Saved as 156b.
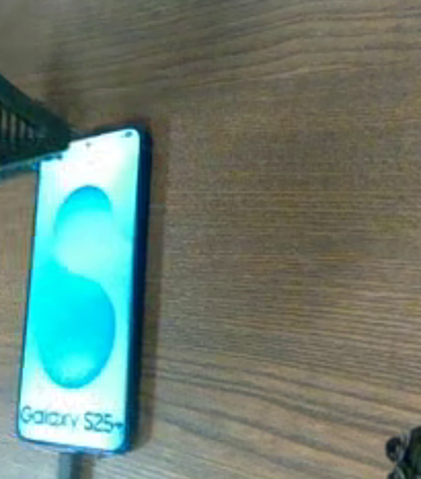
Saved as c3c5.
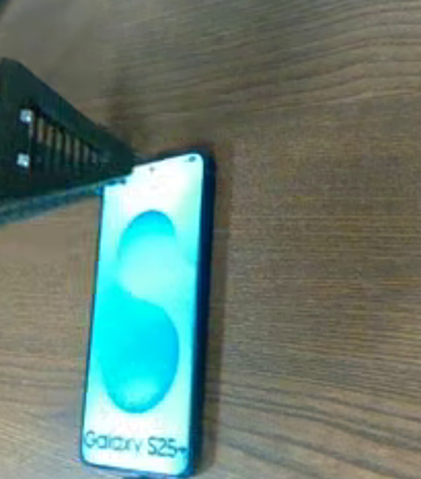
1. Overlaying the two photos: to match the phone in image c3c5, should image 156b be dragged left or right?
right
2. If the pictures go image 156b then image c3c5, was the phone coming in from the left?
yes
